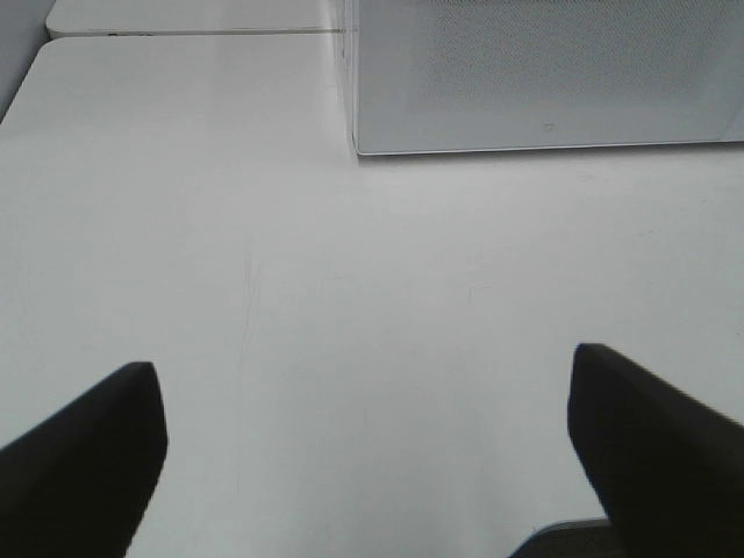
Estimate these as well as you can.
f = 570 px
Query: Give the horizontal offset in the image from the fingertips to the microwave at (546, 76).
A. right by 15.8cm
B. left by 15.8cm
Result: A
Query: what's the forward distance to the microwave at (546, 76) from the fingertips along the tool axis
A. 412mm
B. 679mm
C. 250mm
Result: A
